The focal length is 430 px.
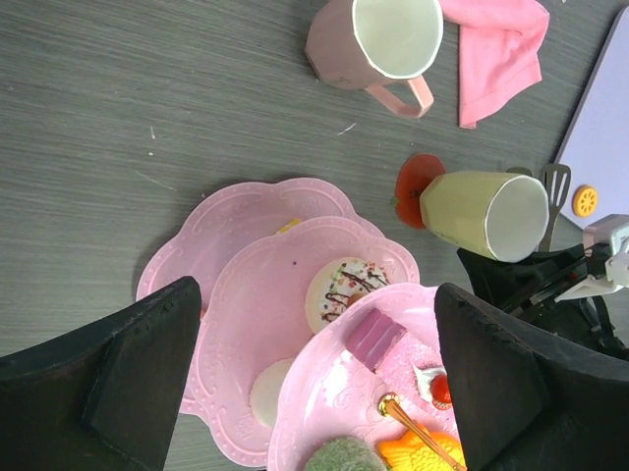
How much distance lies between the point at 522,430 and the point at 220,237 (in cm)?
33.8

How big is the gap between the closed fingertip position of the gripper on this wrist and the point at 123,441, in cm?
7.6

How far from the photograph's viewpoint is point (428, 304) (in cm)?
23.1

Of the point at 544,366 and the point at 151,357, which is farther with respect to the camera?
the point at 151,357

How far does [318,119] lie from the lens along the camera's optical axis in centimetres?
42.1

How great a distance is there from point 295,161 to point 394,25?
14.9cm

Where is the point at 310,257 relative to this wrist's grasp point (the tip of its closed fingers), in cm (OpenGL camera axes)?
(-0.3, 0.2, -17.6)

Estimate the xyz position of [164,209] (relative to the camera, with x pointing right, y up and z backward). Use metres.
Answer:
(-0.131, 0.023, -0.375)

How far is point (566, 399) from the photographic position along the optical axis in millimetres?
68

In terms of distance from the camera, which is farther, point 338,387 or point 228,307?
point 228,307

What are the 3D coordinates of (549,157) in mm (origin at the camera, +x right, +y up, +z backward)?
(320, 106, -568)

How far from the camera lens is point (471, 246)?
410 millimetres

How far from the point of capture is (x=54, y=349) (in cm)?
8.4

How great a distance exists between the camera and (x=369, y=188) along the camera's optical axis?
458 mm

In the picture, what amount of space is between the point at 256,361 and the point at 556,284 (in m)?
0.25

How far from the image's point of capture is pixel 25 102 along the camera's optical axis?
0.32 m

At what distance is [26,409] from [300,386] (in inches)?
6.30

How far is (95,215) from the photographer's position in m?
0.35

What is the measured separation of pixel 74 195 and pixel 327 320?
227 mm

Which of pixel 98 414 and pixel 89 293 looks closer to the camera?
pixel 98 414

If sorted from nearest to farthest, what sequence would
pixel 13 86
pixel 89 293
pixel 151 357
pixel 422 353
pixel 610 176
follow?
1. pixel 151 357
2. pixel 422 353
3. pixel 13 86
4. pixel 89 293
5. pixel 610 176

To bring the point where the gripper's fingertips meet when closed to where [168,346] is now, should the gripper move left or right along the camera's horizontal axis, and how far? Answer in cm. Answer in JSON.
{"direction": "left", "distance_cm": 4.1}

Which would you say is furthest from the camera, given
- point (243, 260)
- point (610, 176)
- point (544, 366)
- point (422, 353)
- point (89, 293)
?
point (610, 176)

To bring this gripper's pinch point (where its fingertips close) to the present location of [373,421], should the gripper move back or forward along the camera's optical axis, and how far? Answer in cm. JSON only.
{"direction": "forward", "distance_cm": 9.4}

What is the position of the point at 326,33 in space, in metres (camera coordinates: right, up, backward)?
(0.010, 0.162, -0.341)

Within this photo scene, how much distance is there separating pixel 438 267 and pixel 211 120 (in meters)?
0.31

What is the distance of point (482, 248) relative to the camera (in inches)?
15.50
